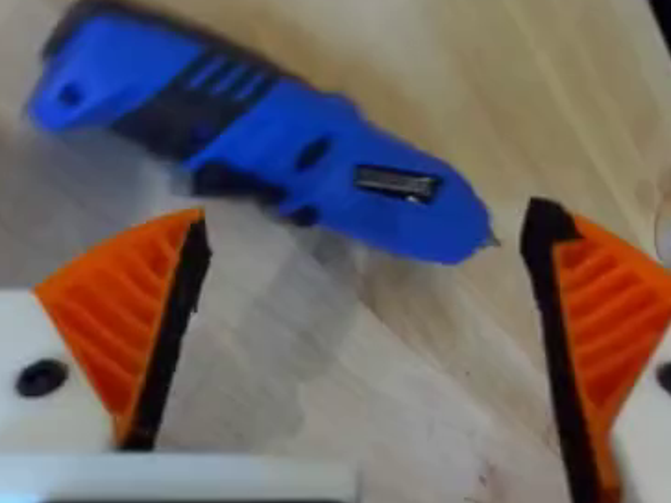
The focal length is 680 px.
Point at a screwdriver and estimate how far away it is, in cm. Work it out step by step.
Pixel: (256, 134)
Opposite edges: (248, 194), (295, 78)
Size in the image = sqrt((295 - 248)^2 + (194 - 78)^2) = 125 px
Physical size ≈ 4.6 cm
Distance = focal length * physical size / size in the image = 680 * 4.6 / 125 = 25.0 cm
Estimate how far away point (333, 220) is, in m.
0.261
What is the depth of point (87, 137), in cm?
23.1
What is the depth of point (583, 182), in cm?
43.9
